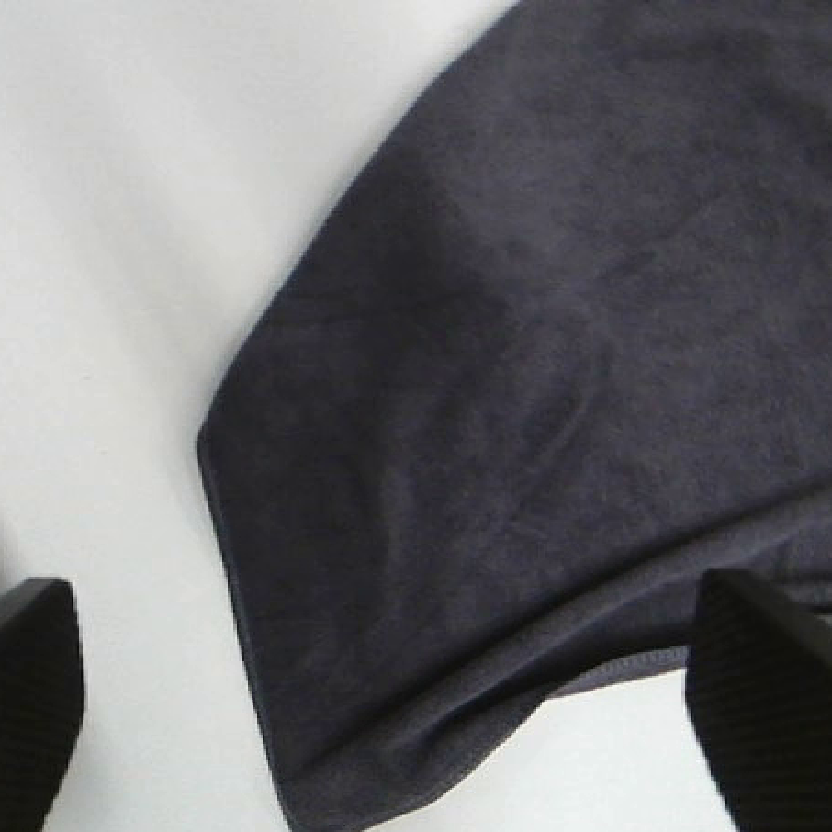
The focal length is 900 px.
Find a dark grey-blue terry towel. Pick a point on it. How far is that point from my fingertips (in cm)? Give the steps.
Where the fingertips would meet: at (383, 639), depth ~ 12.1 cm
Dark grey-blue terry towel: at (621, 331), depth ~ 39.3 cm
Forward = object depth - fingertip depth = 39.3 - 12.1 = 27.2 cm
Right of the fingertips ~ 10.3 cm
Down from the fingertips ~ -6.2 cm
Total distance = sqrt(forward**2 + right**2 + down**2) = sqrt(27.2**2 + 10.3**2 + (-6.2)**2) = 29.7 cm
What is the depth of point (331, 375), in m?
0.377
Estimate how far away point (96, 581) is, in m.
0.373
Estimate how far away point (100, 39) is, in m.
0.387
